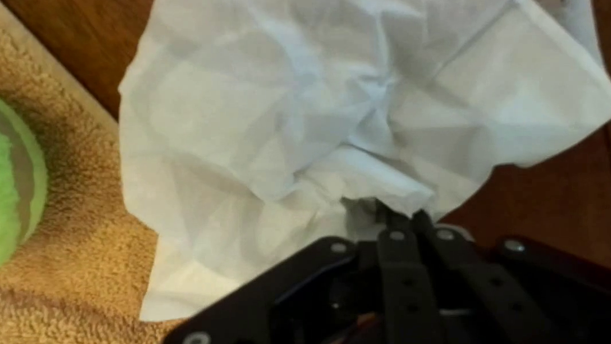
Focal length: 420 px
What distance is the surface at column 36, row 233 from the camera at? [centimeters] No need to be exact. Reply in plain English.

I'd say 16 centimetres.

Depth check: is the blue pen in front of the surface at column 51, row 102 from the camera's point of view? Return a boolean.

I can't see the blue pen here.

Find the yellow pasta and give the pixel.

I'd need a view that shows the yellow pasta, and this one doesn't.

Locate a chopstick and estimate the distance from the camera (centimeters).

There isn't a chopstick in this view.

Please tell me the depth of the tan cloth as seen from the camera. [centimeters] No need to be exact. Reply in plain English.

Estimated at 16 centimetres.

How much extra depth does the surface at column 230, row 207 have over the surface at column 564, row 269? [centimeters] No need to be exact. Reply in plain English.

The surface at column 230, row 207 sits 4 centimetres further back.

